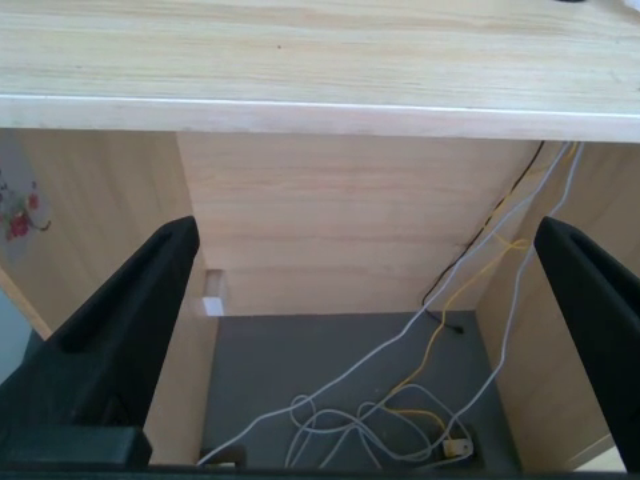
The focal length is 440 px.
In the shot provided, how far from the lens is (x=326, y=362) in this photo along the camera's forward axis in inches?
47.26

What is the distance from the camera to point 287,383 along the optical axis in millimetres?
1163

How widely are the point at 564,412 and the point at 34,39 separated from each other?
1032 millimetres

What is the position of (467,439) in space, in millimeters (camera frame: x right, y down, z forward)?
(371, 500, 1072)

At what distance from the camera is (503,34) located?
0.290 m

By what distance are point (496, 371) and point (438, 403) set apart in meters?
0.185

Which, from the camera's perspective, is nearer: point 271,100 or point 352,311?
point 271,100

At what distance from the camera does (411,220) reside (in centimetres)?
101.8

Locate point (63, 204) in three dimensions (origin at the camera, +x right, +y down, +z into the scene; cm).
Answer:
(-23.4, -3.2, 41.2)

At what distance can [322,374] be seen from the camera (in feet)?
3.867

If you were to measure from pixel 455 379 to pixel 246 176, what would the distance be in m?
0.776

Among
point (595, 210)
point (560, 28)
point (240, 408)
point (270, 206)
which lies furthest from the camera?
point (240, 408)

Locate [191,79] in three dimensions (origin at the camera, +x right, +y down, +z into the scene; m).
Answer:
(-0.060, -0.076, 0.212)

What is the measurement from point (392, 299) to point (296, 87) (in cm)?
108.9

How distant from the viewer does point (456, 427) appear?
3.599 feet

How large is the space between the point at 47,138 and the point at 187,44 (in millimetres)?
224

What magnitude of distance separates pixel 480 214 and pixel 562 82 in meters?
0.817

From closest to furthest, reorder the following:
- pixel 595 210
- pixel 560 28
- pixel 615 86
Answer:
pixel 615 86 → pixel 560 28 → pixel 595 210

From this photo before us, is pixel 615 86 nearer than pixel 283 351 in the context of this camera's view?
Yes

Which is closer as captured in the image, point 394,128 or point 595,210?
point 394,128

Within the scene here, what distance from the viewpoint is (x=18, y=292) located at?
33.5 centimetres

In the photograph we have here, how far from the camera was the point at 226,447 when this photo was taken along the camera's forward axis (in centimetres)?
106.1

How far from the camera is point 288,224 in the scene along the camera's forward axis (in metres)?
1.005
